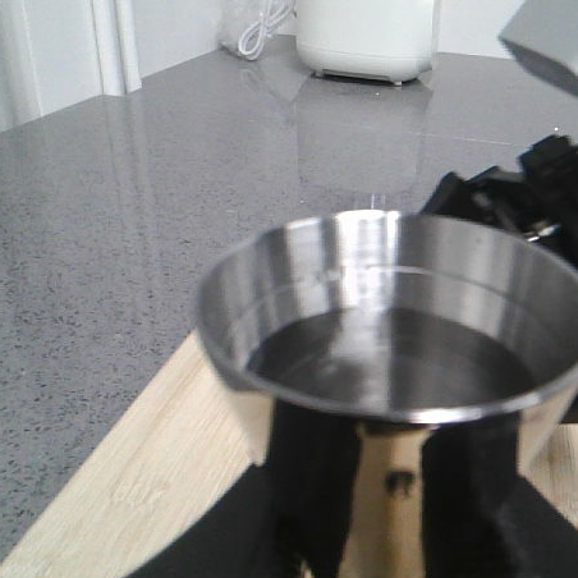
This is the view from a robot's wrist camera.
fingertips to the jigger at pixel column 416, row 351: 0.6 cm right, 2.8 cm up and 1.0 cm back
